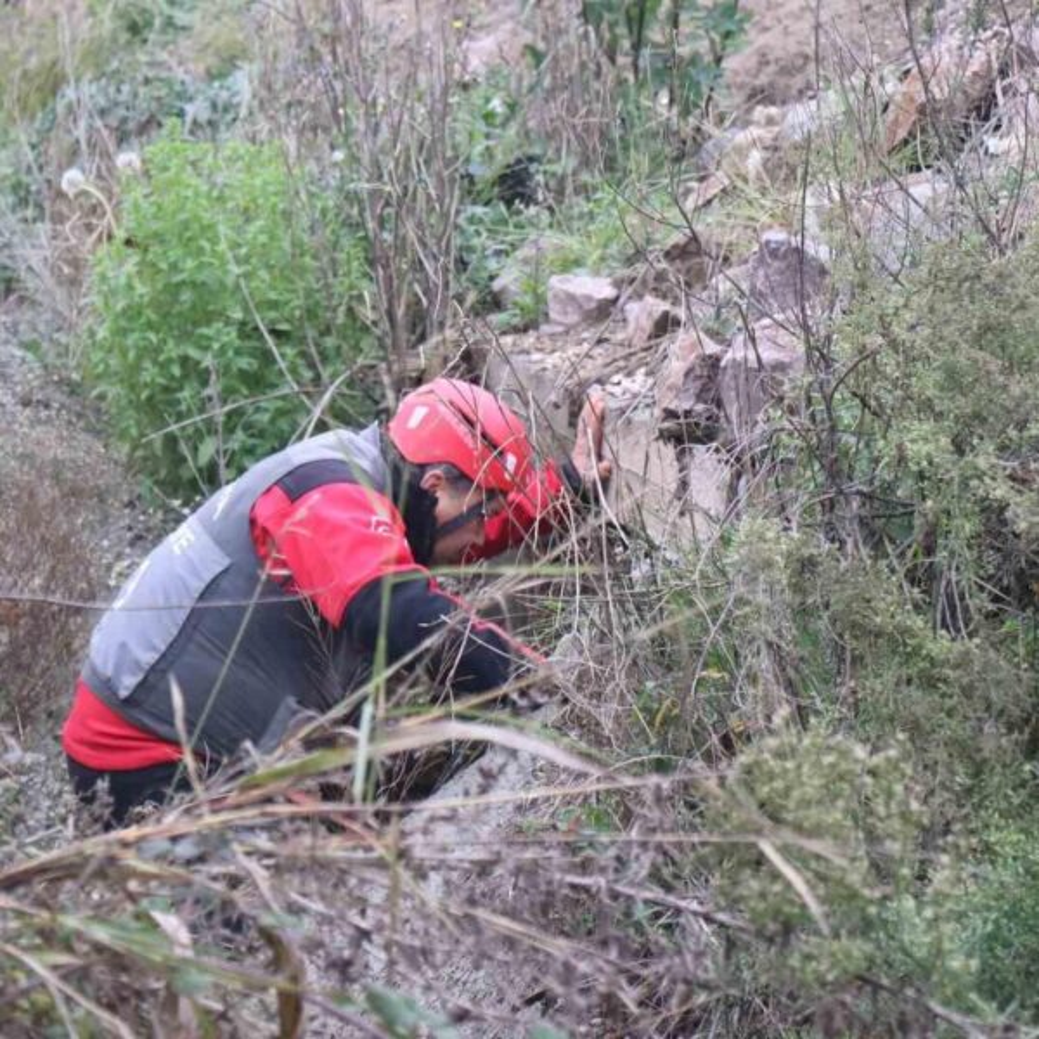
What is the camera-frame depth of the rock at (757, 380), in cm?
454.3
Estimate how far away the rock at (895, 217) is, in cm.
432.4
